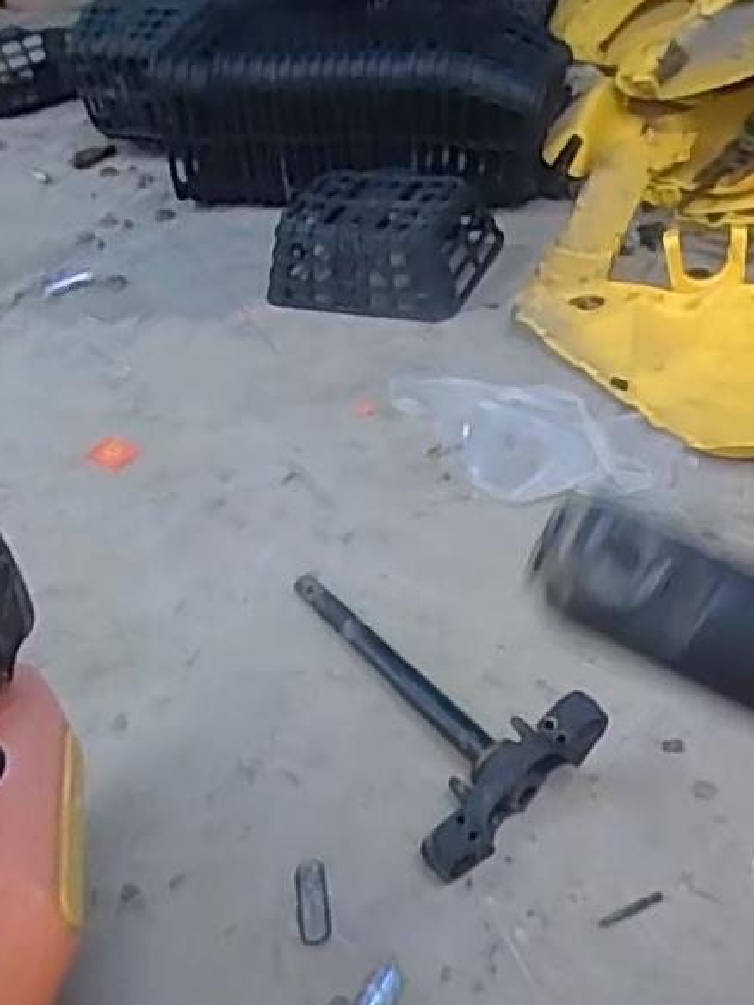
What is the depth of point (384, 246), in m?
1.476
